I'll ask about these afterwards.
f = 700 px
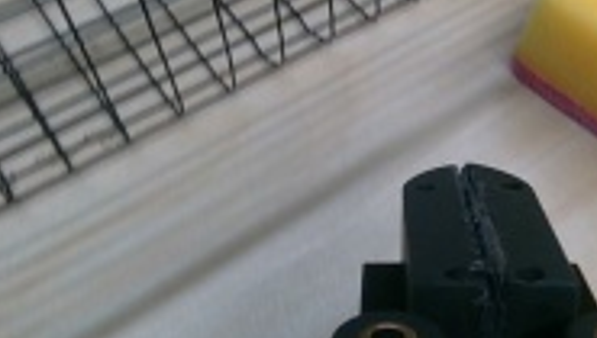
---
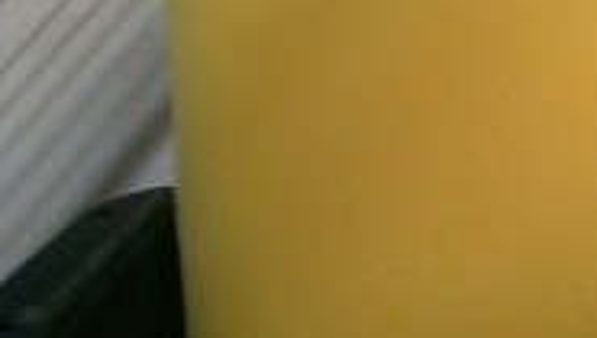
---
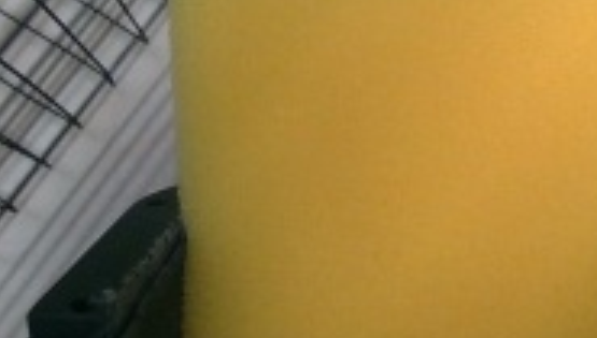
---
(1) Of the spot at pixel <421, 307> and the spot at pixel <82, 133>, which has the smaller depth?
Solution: the spot at pixel <421, 307>
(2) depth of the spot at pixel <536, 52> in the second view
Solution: 3.2 inches
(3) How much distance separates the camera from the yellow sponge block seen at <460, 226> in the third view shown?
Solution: 3.1 inches
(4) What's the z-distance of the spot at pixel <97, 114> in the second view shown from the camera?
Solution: 4.7 inches
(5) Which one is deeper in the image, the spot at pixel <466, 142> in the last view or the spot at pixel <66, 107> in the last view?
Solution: the spot at pixel <66, 107> in the last view
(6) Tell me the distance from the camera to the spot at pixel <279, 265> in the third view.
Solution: 3.3 inches
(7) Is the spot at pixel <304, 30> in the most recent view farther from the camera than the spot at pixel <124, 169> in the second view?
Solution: no
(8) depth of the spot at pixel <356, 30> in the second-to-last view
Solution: 3.4 inches
